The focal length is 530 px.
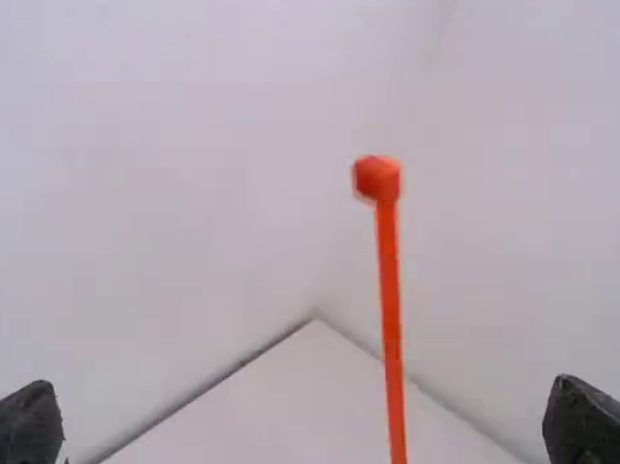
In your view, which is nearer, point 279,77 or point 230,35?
point 230,35

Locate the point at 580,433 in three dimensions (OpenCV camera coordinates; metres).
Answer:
(0.042, 0.032, 0.083)

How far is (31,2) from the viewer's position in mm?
305

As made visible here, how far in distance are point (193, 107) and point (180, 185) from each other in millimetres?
80

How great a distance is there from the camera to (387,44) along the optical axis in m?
0.727

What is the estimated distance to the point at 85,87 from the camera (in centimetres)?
36.5

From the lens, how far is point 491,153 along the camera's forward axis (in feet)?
2.830

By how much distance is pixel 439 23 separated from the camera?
838 mm

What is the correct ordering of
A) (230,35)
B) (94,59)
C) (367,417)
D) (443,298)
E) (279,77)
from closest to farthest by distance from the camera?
(94,59) → (230,35) → (279,77) → (367,417) → (443,298)

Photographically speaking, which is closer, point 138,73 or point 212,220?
point 138,73

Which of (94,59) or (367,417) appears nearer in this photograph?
(94,59)

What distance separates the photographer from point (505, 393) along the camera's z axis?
93.0 cm

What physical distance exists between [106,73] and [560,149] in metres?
0.694

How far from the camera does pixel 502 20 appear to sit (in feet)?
2.677

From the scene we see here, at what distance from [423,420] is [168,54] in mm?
768

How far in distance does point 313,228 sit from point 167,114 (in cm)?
43.5

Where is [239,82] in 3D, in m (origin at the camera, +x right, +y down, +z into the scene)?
(-0.069, -0.147, 0.507)

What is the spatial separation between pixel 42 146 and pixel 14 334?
16.2 cm

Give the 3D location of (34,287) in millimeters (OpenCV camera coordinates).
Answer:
(-220, 44, 413)

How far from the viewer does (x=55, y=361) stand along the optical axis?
0.479 meters

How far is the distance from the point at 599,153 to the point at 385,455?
563mm

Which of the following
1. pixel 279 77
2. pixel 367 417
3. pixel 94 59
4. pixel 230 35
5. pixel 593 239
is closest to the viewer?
pixel 94 59

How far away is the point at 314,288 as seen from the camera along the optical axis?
3.314 feet
